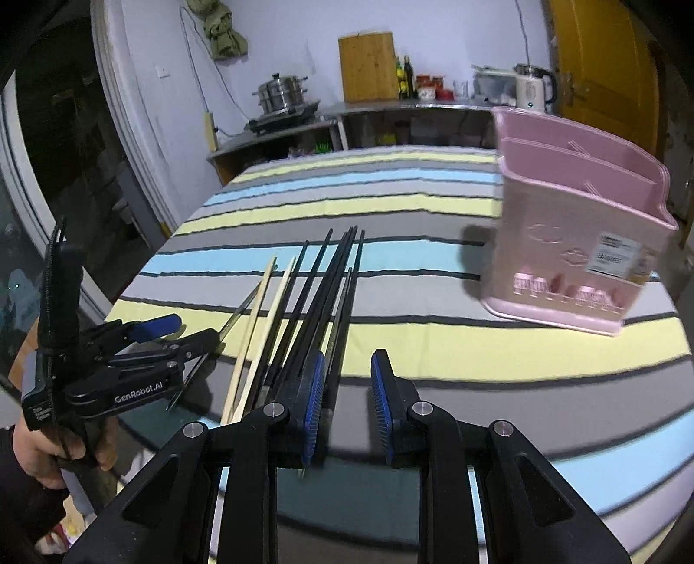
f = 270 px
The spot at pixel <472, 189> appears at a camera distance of 12.8 inches.
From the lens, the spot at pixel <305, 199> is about 15.2 inches away.
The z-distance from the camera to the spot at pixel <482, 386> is 5.8 inches.
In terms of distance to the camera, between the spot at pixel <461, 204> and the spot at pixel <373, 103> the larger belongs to the spot at pixel <373, 103>.
